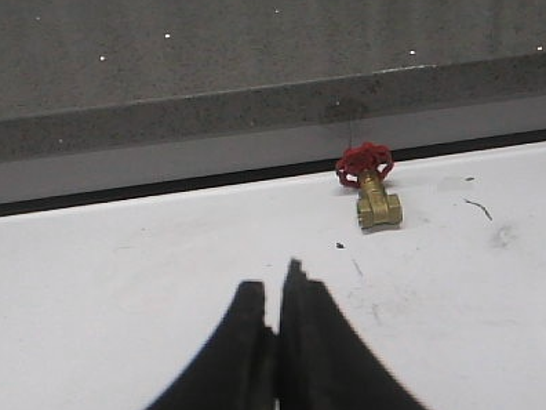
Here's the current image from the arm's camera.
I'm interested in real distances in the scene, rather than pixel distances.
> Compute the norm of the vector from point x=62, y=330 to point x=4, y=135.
8 inches
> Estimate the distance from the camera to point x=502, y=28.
25 inches
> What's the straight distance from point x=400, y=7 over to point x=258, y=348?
26 inches
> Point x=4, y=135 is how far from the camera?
23 inches
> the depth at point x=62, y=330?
20 inches
